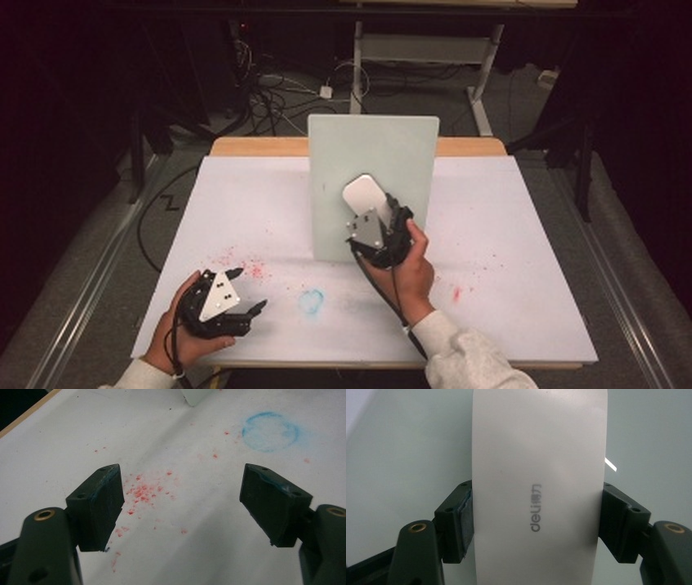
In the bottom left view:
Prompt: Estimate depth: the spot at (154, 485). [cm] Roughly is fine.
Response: 17 cm

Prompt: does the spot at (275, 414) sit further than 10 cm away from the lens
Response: yes

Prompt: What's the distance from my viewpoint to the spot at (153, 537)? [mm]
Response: 144 mm

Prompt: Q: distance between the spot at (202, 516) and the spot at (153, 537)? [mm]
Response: 42 mm

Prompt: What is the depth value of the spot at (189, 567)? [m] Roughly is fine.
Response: 0.12 m

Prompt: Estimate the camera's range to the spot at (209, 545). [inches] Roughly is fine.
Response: 5 in

